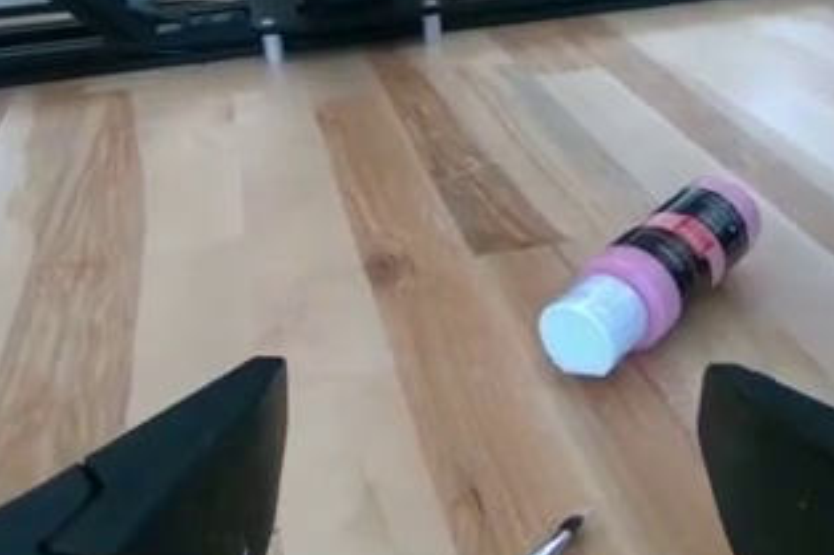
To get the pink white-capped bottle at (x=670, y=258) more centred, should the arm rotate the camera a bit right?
yes
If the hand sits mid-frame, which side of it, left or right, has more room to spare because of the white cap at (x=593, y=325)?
left
